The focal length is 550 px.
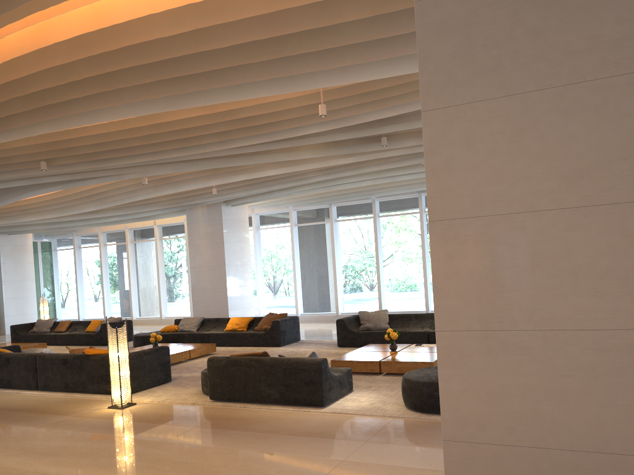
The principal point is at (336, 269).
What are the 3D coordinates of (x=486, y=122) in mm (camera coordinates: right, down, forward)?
(812, -792, 2967)

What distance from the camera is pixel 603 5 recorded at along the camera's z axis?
8.87 feet

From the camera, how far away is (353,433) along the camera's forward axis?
541cm

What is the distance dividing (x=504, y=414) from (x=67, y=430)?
5.20 metres

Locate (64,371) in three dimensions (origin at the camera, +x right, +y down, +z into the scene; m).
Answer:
(-4.08, 1.54, 8.25)

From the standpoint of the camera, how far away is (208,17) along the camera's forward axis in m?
4.82

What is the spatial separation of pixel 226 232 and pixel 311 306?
3602mm

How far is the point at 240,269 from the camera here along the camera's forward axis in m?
15.6

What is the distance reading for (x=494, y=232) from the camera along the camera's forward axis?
2.97 meters

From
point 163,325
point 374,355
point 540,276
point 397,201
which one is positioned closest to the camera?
point 540,276

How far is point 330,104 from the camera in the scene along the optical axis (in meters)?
7.07

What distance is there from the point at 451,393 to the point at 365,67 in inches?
145

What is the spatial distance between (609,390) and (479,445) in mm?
742

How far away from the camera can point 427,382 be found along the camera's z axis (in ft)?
19.2

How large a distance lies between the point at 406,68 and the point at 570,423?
3.82m

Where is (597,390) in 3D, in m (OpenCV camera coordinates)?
(1.32, 0.61, 2.78)

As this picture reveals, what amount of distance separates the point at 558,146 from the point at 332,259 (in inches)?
535

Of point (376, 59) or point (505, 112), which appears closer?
point (505, 112)

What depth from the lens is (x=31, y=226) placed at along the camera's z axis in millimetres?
18028

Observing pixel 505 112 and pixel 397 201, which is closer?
pixel 505 112

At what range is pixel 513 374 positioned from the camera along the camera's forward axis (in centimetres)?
295

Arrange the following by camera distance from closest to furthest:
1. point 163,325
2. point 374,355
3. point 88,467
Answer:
point 88,467, point 374,355, point 163,325

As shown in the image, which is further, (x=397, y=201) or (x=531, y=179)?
(x=397, y=201)
